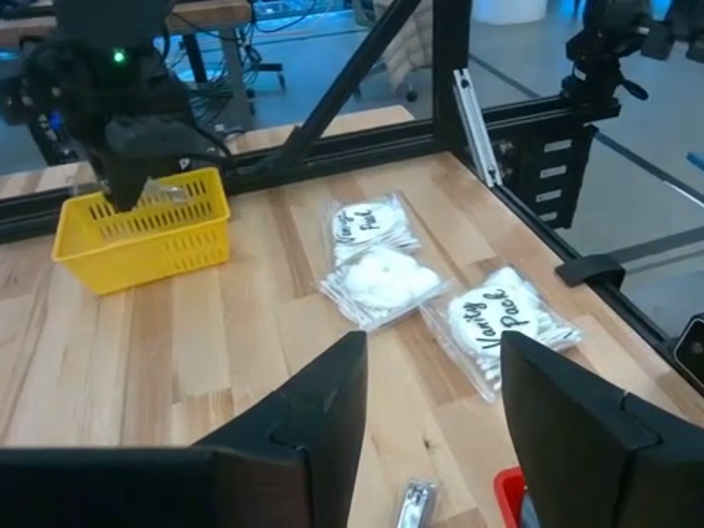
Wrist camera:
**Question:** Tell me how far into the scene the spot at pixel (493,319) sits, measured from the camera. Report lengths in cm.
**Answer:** 36

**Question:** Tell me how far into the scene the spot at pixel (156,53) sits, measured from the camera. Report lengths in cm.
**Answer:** 40

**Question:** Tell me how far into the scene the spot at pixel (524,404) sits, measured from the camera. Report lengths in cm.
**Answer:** 9

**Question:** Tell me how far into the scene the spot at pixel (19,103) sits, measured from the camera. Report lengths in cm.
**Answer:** 35

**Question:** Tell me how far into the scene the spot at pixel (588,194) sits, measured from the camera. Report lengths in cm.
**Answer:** 199

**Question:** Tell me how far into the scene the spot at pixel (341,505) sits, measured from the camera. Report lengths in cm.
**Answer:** 8

